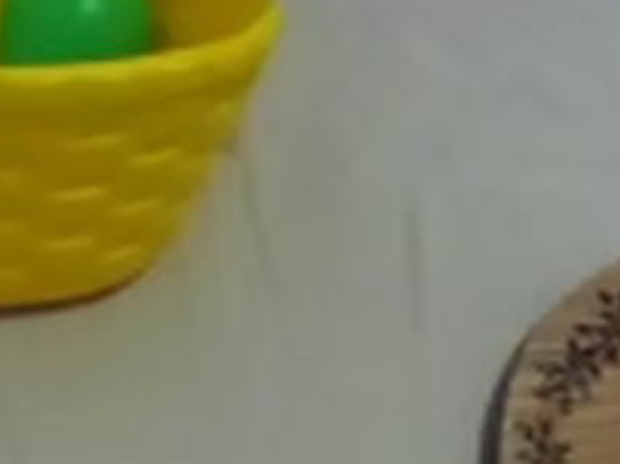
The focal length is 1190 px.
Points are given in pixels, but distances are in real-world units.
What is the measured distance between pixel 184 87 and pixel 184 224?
0.13 m

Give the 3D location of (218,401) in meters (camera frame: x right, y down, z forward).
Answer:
(-0.033, 0.062, 0.426)

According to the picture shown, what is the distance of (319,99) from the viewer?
0.59 metres

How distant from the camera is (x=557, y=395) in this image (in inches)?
17.45

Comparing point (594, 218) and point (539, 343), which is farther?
point (594, 218)

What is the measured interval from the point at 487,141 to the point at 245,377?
21.2 centimetres

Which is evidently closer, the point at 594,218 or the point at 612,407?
the point at 612,407

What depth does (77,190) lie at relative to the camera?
0.39 m

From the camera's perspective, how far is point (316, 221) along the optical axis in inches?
20.34

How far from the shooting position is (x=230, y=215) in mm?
510

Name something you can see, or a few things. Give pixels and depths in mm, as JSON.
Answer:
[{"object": "yellow basket", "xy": [1, 175], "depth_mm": 378}]

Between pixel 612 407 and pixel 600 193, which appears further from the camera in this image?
pixel 600 193

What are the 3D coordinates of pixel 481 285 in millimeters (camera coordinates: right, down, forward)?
(73, 22, 504)

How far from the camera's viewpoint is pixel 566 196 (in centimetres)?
56.3

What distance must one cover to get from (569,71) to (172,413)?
1.141 feet

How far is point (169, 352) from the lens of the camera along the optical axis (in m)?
0.44

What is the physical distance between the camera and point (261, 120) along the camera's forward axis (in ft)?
1.88

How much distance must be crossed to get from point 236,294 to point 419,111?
0.17 m
